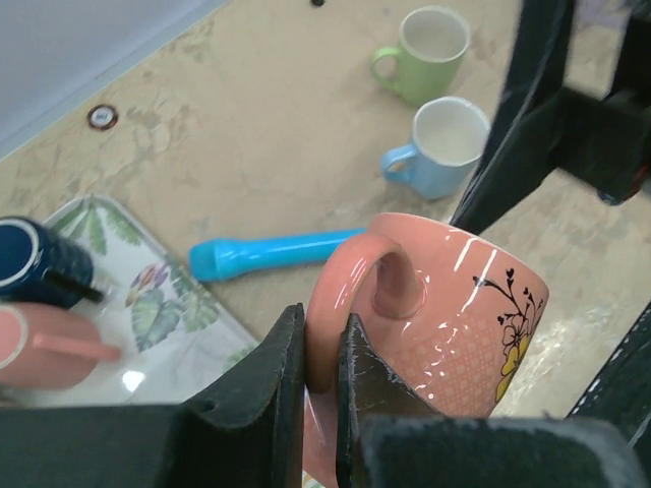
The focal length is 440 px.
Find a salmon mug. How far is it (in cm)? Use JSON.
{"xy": [28, 346], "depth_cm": 37.5}
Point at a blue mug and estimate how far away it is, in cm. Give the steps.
Pixel: (429, 165)
Edge pixels: (411, 186), (472, 104)
Size in pixels = √((472 − 411)² + (186 − 104)²) = 102 px
Actual size ≈ 11.1 cm
Depth = focal length × actual size ÷ size in pixels = 440 × 11.1 ÷ 102 = 47.9 cm
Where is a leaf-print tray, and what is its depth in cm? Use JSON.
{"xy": [160, 317], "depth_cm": 48.6}
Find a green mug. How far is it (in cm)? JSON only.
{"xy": [415, 85], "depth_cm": 54.8}
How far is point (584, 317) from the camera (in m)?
0.511
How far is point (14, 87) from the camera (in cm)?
53.5
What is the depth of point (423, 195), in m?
0.532
